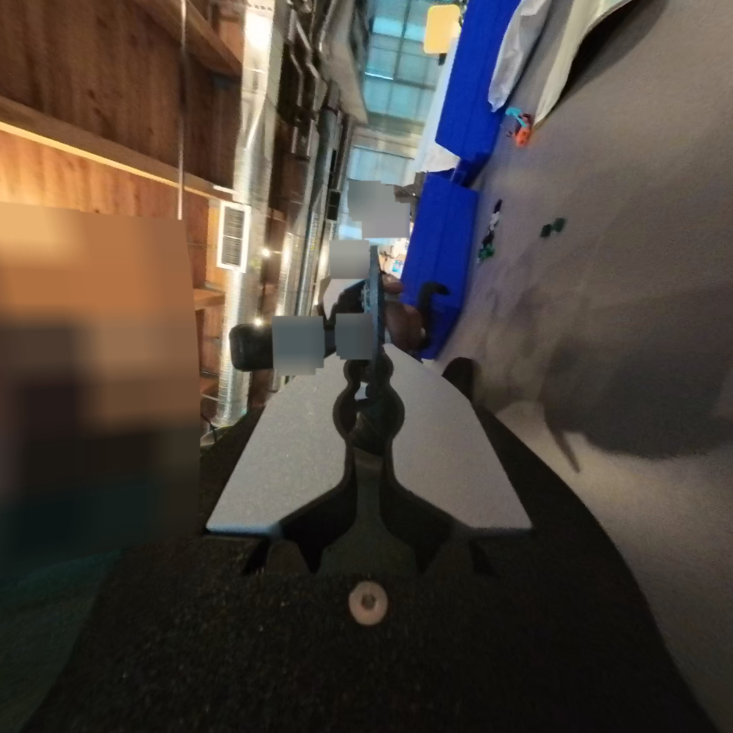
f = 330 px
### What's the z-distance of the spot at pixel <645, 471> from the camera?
Around 11.1 cm.

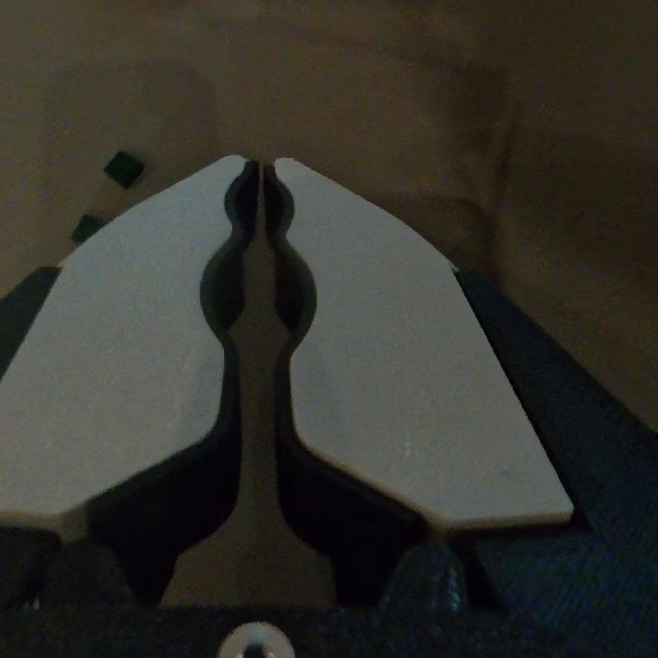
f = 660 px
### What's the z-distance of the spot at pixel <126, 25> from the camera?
Around 18.2 cm.

